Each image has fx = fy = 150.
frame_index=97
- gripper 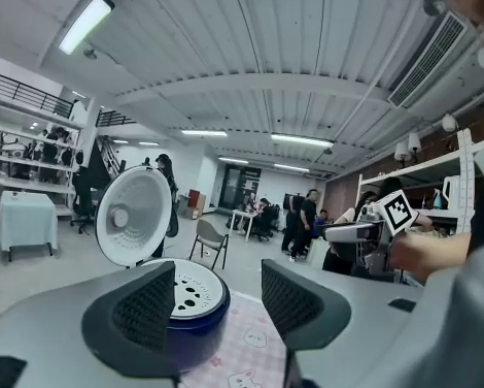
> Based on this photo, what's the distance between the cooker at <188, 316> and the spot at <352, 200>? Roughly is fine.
5.0 meters
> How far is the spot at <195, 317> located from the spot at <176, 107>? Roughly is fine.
3.7 meters
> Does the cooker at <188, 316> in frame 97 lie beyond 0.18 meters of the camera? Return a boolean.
True
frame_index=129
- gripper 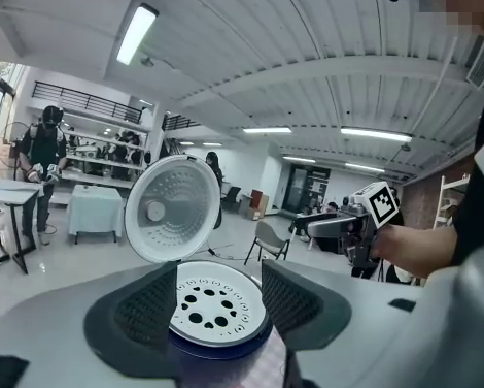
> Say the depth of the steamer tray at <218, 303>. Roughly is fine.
0.3 meters
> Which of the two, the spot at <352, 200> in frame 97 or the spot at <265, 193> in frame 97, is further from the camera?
The spot at <265, 193> in frame 97
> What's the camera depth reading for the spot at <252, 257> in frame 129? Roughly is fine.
2.6 meters
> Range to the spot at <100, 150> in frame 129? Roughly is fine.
2.2 meters
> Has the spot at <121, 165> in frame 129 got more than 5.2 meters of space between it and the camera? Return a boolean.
False
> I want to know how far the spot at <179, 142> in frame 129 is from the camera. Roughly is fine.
5.8 meters
